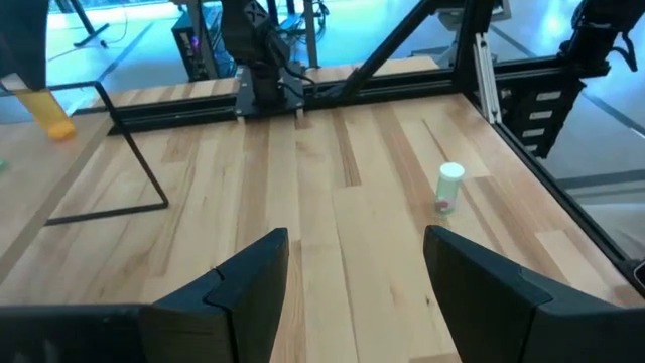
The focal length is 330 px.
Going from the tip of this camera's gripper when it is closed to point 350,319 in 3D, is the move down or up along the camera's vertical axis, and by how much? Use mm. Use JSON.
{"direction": "down", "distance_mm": 111}

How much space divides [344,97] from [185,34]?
6.946 ft

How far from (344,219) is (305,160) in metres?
0.133

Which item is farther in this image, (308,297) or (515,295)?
(308,297)

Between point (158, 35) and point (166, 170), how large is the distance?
370.7cm

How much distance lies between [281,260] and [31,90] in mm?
317

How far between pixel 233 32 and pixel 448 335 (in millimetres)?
485

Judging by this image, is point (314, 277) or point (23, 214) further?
point (314, 277)

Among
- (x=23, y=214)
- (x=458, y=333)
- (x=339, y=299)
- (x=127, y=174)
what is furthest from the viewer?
(x=127, y=174)

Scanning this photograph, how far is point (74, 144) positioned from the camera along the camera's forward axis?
0.305m

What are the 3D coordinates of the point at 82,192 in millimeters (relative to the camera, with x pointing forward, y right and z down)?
(484, -365, 11)

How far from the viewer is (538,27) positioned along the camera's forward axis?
9.872 ft

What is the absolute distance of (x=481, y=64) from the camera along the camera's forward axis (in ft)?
1.819

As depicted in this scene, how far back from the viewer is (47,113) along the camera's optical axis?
29.6 cm

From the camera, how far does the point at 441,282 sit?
92 millimetres

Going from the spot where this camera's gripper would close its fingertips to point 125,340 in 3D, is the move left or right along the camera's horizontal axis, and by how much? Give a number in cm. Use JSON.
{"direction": "left", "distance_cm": 3.3}

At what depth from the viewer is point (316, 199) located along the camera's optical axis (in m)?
0.439

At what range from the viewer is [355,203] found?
1.408 ft

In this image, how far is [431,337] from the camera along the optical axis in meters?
0.296

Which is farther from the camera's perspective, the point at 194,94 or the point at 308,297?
the point at 194,94

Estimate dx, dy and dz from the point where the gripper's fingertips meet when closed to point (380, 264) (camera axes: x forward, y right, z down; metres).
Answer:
(0.248, 0.050, 0.068)

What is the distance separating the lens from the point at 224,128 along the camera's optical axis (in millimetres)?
585

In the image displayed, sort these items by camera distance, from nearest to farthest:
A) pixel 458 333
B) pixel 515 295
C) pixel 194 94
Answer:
pixel 515 295
pixel 458 333
pixel 194 94

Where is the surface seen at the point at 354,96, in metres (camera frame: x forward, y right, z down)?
(0.609, 0.053, -0.165)

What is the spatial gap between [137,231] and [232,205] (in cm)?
12.3

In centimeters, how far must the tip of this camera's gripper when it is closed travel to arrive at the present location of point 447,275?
3.2

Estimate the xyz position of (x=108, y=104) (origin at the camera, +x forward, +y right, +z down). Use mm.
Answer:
(343, -231, -85)
